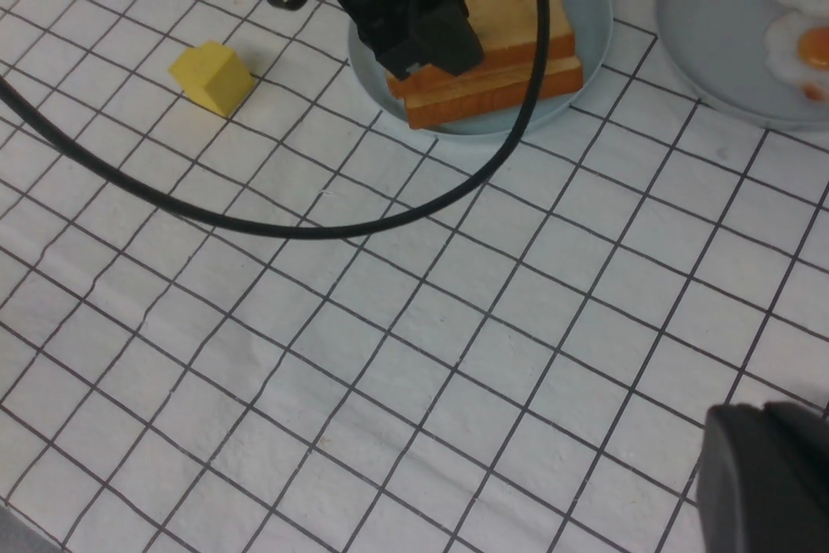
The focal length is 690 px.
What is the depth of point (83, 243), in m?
0.485
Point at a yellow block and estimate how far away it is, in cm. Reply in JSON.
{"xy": [211, 74], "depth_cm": 48.8}
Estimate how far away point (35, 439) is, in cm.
43.1
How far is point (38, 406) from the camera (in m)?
0.440
